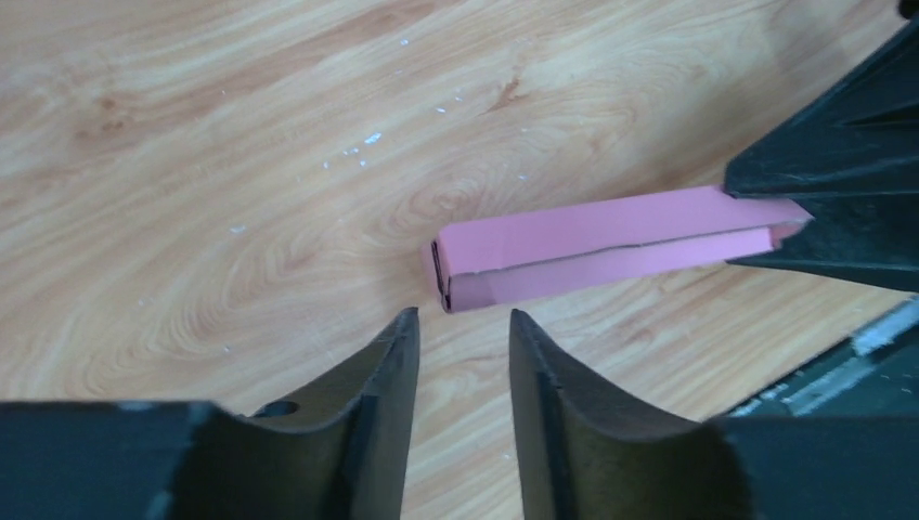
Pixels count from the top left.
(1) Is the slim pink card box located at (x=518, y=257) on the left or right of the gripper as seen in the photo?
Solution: Right.
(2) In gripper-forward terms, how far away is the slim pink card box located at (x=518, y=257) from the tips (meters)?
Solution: About 0.012 meters.
